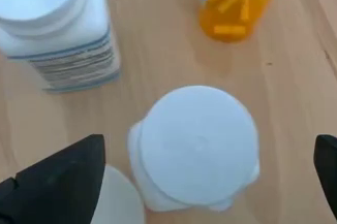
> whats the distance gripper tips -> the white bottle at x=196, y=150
Roughly 0.6 centimetres
